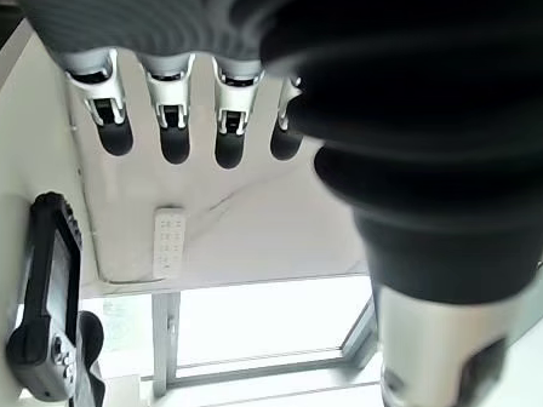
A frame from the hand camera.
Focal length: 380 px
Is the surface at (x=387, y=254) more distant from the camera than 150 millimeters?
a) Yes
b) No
b) No
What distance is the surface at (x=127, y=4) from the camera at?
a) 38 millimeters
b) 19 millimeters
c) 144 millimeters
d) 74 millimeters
d) 74 millimeters
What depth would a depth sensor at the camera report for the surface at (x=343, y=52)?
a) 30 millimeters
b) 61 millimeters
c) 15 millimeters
b) 61 millimeters
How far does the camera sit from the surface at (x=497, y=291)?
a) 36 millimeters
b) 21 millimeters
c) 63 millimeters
c) 63 millimeters
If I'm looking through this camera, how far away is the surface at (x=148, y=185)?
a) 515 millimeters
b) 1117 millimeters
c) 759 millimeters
c) 759 millimeters
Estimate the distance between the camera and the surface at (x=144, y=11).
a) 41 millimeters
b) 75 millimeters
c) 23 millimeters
b) 75 millimeters
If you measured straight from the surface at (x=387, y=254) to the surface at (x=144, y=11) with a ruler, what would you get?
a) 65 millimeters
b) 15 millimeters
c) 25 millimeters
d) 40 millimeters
a) 65 millimeters
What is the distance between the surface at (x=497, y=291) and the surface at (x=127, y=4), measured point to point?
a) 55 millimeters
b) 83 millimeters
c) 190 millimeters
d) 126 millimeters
b) 83 millimeters
